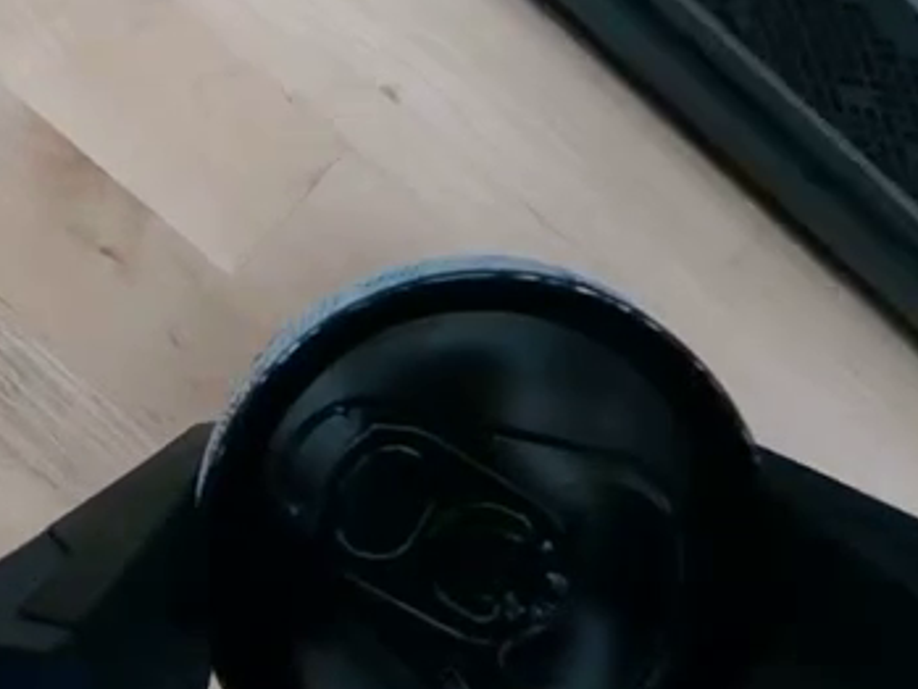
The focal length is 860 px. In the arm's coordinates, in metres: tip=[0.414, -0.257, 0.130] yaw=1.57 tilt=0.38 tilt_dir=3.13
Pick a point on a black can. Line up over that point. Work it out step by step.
Black can: at (482, 519)
Going straight down, the gripper lands at: (461, 445)
Error right in the image ≈ 0.000 m
Error up in the image ≈ -0.003 m
Image right, in the arm's axes = (cos(yaw), sin(yaw)) = (cos(1.57), sin(1.57)) = (0.001, 1.000)
Image up, in the arm's axes = (-sin(yaw), cos(yaw)) = (-1.000, 0.001)
Move = error right × image right + error up × image up = 0.000 × (0.001, 1.000) + (-0.003) × (-1.000, 0.001) = (0.003, 0.000) m
New position = tip + move = (0.414, -0.257) + (0.003, 0.000) = (0.417, -0.257) m
Length of the move = √(0.003² + 0.000²) = 0.003 m
Lined up before moving (within 0.02 m)? 0.003 < 0.02, so yes
